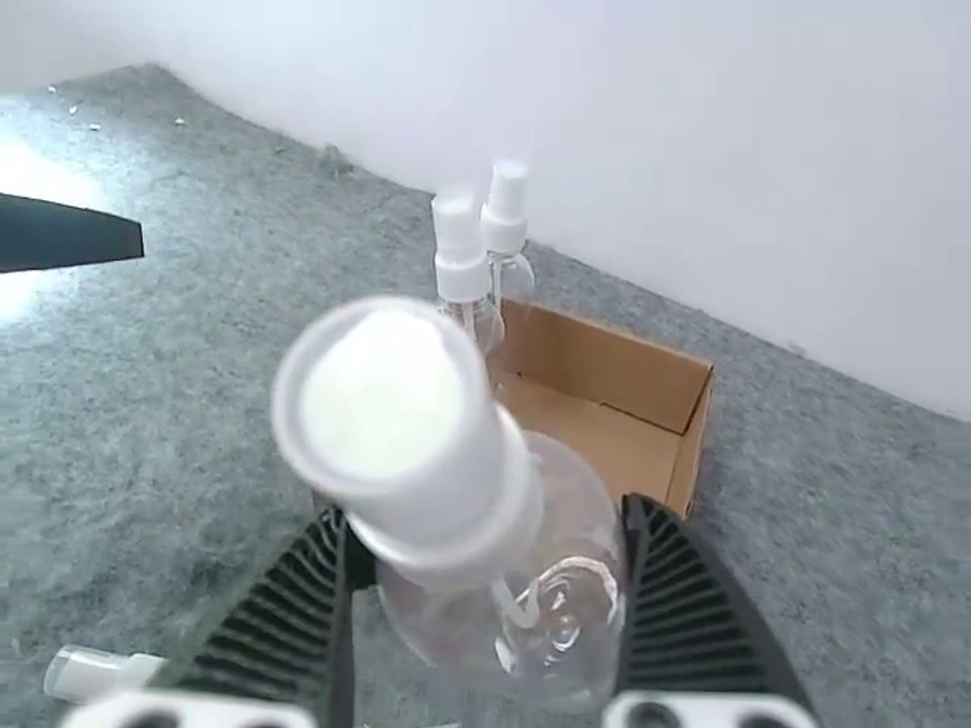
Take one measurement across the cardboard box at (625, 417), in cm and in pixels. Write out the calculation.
Actual size ≈ 14.8 cm
Edges: (499, 378), (701, 441)
Apparent size = √((701 − 499)² + (441 − 378)²) = 212 px
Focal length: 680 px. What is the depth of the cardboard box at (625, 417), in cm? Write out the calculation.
Depth = focal length × actual size ÷ apparent size = 680 × 14.8 ÷ 212 = 47.5 cm
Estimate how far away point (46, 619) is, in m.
0.326
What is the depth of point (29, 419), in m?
0.407
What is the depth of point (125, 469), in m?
0.390
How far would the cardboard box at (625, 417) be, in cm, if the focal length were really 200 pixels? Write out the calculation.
Depth = focal length × actual size ÷ apparent size = 200 × 14.8 ÷ 212 = 14.0 cm
